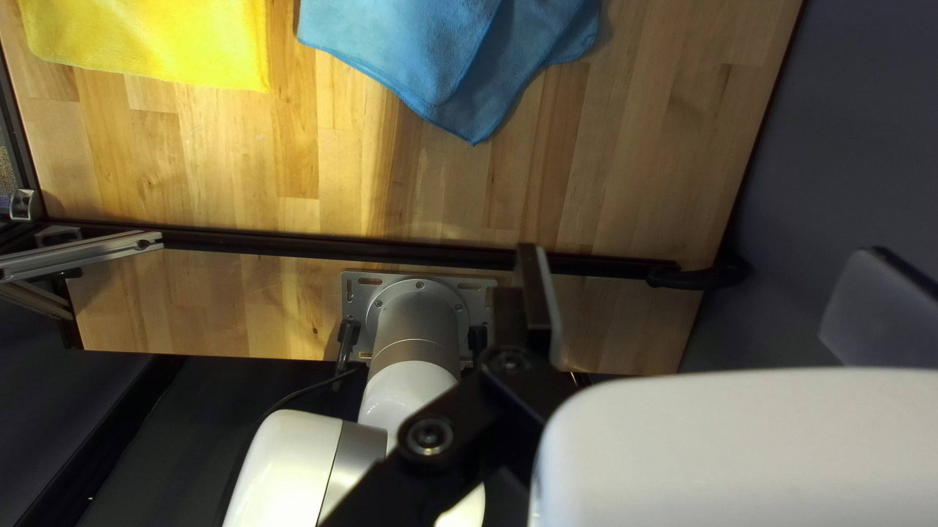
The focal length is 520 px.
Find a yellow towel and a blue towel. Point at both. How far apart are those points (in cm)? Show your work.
Yellow towel: at (181, 41), depth: about 48.9 cm
Blue towel: at (454, 51), depth: about 49.2 cm
Difference across the image: about 25.9 cm
Depth difference = 49.2 - 48.9 = 0.3 cm
Distance = sqrt(difference across the image^2 + depth difference^2) = sqrt(25.9^2 + 0.3^2) = 25.9 cm
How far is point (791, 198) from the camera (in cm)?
51.4
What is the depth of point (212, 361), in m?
1.074
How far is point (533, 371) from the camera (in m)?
0.099
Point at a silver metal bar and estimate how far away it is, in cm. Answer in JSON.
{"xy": [34, 262], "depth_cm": 47.7}
